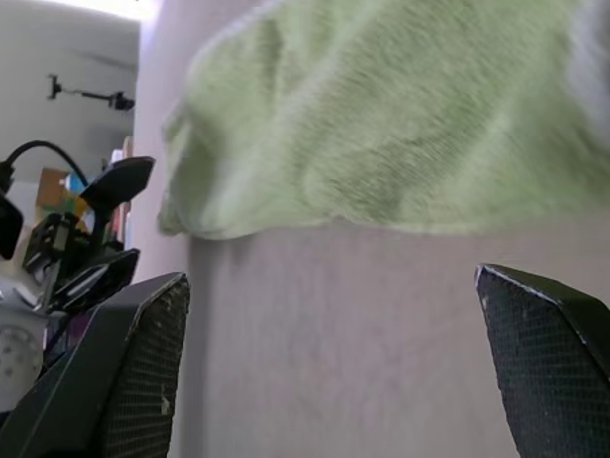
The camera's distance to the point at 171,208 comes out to 0.380 m.
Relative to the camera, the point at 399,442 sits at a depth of 0.189 m.
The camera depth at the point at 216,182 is 0.323 m.
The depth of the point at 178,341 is 0.095 m.
